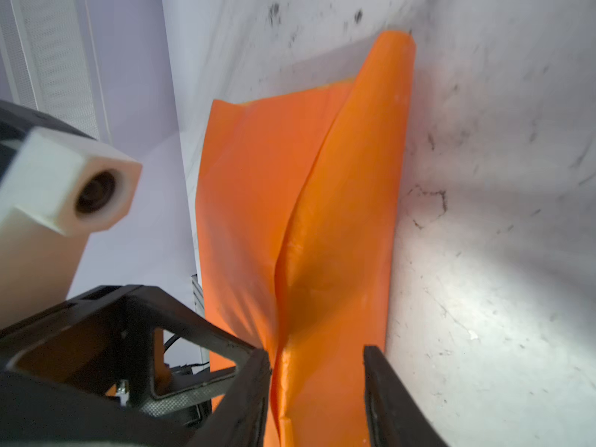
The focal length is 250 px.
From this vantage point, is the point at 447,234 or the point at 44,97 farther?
the point at 44,97

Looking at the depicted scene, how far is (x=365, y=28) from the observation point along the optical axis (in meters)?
0.138

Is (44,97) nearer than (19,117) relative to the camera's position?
No

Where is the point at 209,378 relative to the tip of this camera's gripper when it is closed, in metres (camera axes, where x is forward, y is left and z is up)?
(0.050, 0.056, -0.032)

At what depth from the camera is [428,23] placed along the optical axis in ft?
0.365

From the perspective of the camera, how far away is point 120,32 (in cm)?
49.8

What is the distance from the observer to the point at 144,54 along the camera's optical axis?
0.524 metres

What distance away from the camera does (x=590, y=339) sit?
0.085 meters

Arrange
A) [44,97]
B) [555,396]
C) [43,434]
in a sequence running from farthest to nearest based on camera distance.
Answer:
[44,97]
[555,396]
[43,434]

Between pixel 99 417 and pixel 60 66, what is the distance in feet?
1.546

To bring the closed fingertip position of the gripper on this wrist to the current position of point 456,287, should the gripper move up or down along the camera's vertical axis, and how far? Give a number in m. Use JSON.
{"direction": "up", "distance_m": 0.019}

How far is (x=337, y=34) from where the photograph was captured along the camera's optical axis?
15.6 cm

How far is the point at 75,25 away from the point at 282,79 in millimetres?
382

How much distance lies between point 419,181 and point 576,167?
57 mm

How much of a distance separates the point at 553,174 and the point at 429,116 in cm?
5.4

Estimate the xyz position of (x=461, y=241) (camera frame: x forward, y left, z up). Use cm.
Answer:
(11.6, -7.8, -0.8)

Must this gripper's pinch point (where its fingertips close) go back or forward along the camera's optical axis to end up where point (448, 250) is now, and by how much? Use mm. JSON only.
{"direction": "forward", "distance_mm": 26}

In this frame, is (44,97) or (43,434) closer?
(43,434)

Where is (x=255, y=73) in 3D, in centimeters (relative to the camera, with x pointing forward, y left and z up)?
(24.8, 4.1, 13.8)

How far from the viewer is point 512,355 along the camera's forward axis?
106 mm

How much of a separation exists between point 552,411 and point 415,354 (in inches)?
2.36

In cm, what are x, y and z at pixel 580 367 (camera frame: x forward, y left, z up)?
(8.9, -10.6, -5.1)

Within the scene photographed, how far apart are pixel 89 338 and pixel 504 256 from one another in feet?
0.616

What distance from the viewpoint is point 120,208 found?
0.401 ft

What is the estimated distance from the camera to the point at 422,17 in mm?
113

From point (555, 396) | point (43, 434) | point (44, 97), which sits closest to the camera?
point (43, 434)

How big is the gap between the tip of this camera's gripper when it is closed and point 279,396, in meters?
0.048
